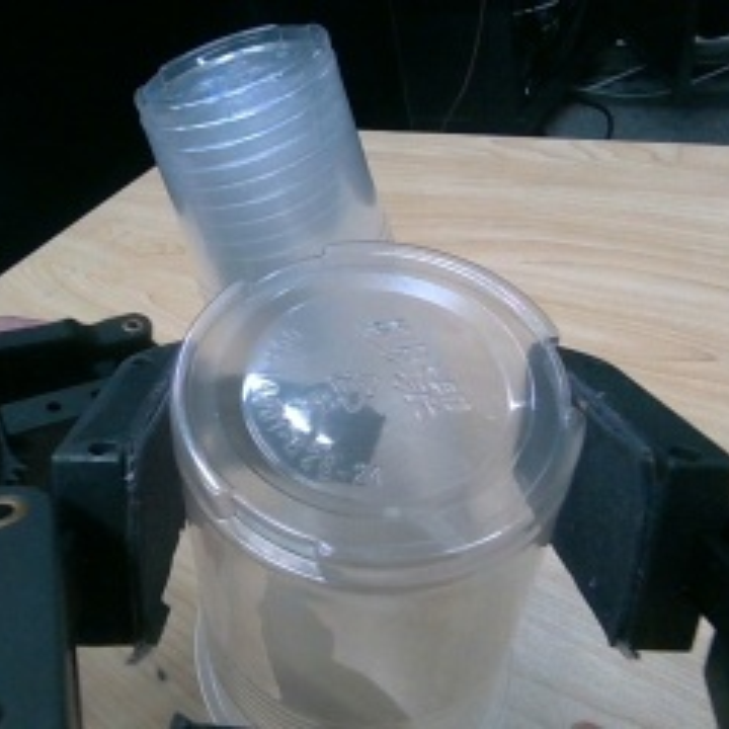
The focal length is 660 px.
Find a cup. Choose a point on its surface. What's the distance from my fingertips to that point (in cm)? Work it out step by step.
Where the fingertips would meet: pixel (345, 402), depth ~ 11.2 cm
Cup: pixel (381, 423), depth ~ 7.8 cm
Ahead = object depth - fingertip depth = 7.8 - 11.2 = -3.4 cm
Right of the fingertips ~ 0.2 cm
Down from the fingertips ~ 0.1 cm
Distance = sqrt(ahead**2 + right**2 + down**2) = sqrt((-3.4)**2 + 0.2**2 + 0.1**2) = 3.4 cm
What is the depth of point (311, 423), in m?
0.078
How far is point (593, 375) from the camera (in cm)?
8.8
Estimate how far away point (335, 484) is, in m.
0.073
